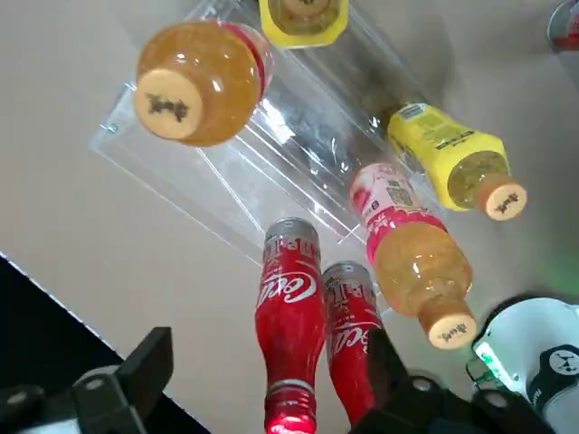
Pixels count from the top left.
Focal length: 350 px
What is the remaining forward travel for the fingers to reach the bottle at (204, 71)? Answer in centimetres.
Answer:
2.0 centimetres.
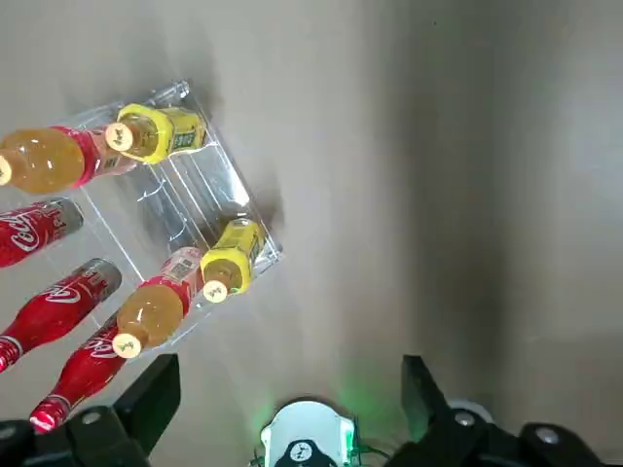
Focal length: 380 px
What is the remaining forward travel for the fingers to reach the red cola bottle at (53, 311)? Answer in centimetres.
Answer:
22.2 centimetres.
